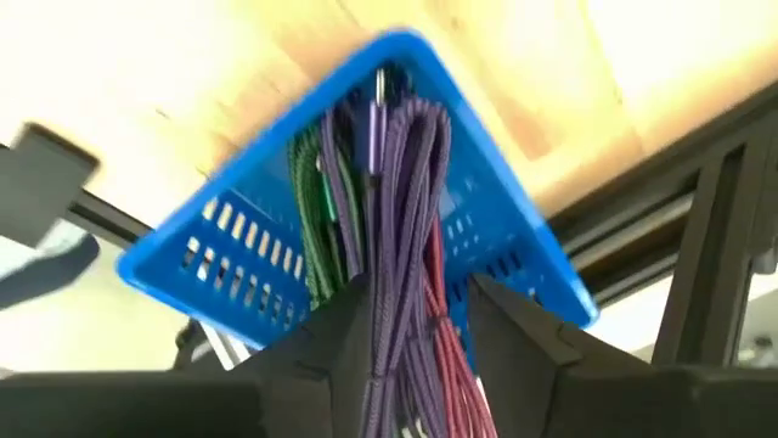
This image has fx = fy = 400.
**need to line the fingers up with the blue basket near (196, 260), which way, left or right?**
Confirmed: left.

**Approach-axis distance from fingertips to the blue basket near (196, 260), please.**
0.036 m or so.

